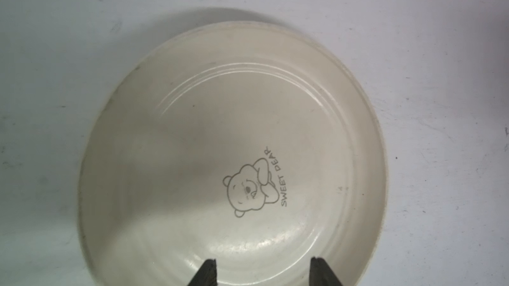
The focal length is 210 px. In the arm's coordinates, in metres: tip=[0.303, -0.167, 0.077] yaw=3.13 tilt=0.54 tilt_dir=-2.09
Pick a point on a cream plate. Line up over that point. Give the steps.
Cream plate: at (234, 166)
Spot straight below the gripper: (240, 222)
Error right in the image ≈ -0.004 m
Error up in the image ≈ 0.038 m
Image right, in the arm's axes = (cos(yaw), sin(yaw)) = (cos(3.13), sin(3.13)) = (-1.000, 0.012)
Image up, in the arm's axes = (-sin(yaw), cos(yaw)) = (-0.012, -1.000)
Move = error right · image right + error up · image up = -0.004 · (-1.000, 0.012) + 0.038 · (-0.012, -1.000) = (0.004, -0.038) m
Goal = tip + move = (0.303, -0.167) + (0.004, -0.038) = (0.307, -0.205) m
Length of the move = √(0.004² + (-0.038)²) = 0.038 m
Already lined up (within 0.02 m)? 0.038 ≥ 0.02, so no
